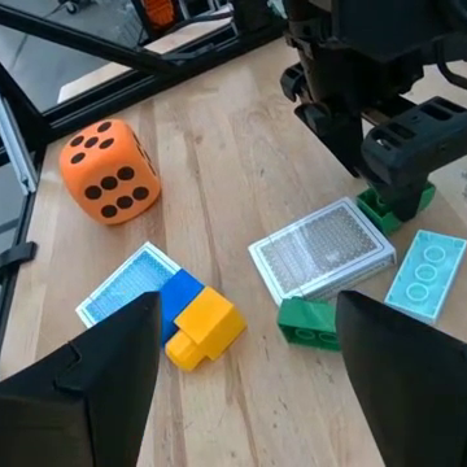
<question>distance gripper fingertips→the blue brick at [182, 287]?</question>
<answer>22.0 cm</answer>
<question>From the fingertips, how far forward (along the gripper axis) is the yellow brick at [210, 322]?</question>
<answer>16.0 cm</answer>
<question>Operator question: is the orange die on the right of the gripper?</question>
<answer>no</answer>
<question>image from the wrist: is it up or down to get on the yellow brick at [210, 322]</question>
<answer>down</answer>
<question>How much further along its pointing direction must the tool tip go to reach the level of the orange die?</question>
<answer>31.0 cm</answer>
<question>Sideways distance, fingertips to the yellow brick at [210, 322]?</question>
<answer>0.9 cm to the left</answer>
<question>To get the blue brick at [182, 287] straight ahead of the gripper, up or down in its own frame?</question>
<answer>down</answer>
